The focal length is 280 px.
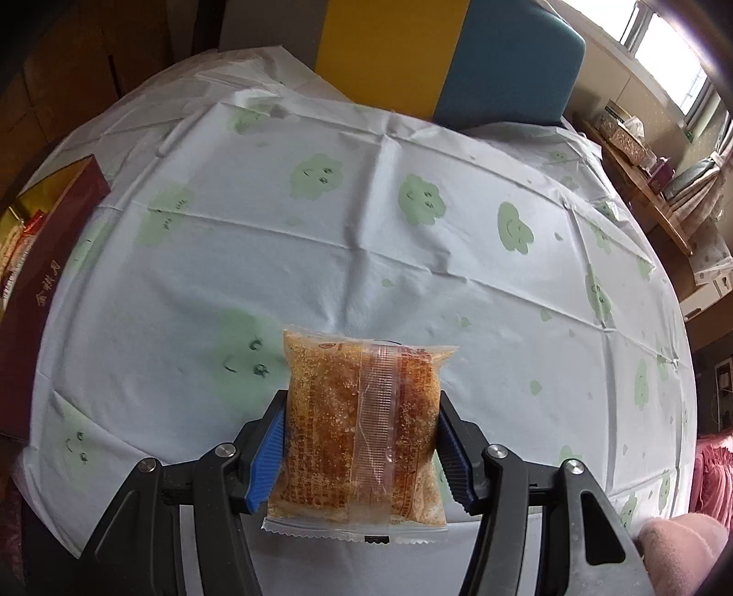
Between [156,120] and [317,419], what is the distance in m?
0.456

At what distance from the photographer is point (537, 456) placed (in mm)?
150

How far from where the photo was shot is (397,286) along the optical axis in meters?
0.186

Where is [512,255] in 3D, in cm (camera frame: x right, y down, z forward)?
(13.5, -5.8, 21.9)

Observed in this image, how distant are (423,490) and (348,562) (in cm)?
7.6

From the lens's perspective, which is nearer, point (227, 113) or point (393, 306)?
point (393, 306)

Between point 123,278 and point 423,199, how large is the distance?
0.253m

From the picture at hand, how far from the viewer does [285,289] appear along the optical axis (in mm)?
172

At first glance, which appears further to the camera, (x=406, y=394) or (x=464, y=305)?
(x=464, y=305)

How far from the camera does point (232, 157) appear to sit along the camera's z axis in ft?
0.703

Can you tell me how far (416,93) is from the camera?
600 mm

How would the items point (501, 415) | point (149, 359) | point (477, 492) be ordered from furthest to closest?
point (501, 415) > point (149, 359) > point (477, 492)

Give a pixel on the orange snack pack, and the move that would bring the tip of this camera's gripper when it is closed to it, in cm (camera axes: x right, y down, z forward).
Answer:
(362,427), offset (0.0, 0.2, -3.4)

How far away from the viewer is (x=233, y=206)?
0.192 m

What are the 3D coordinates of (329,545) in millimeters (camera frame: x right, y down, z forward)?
(-16, 120, 114)

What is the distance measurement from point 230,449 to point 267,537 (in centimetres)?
8.4

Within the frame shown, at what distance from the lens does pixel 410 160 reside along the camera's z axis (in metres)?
0.247

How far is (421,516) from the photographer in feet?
0.291

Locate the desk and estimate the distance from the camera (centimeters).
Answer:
(367, 229), 20.1 centimeters
